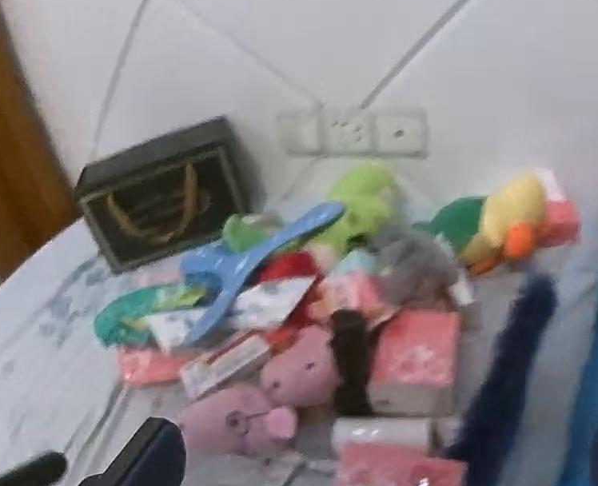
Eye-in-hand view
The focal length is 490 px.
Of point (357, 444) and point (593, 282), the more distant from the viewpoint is point (593, 282).
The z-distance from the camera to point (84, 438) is 23.3 inches.
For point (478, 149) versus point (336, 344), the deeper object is point (478, 149).
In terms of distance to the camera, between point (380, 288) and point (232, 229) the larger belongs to point (232, 229).
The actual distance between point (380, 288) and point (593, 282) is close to 12.4 inches.
